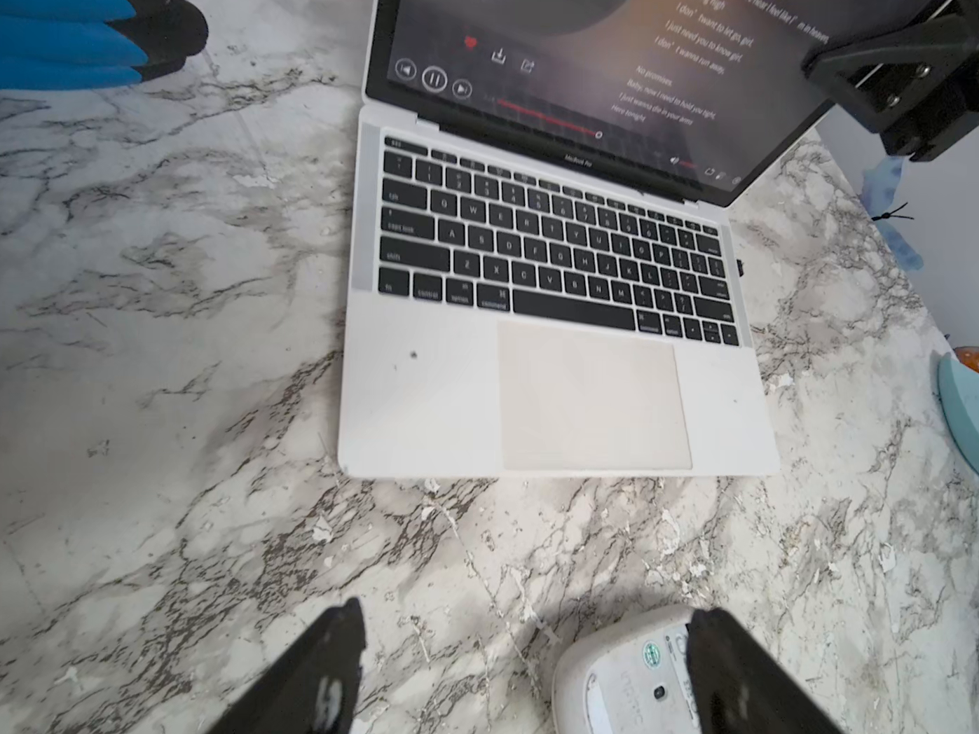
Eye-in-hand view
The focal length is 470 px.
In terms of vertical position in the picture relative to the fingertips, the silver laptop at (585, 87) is further up.
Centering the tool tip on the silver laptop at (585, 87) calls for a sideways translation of 0.038 meters right.
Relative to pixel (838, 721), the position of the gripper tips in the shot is higher.
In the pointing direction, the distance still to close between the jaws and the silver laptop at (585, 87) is 0.270 meters.
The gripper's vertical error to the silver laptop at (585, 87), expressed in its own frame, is 0.099 meters up.
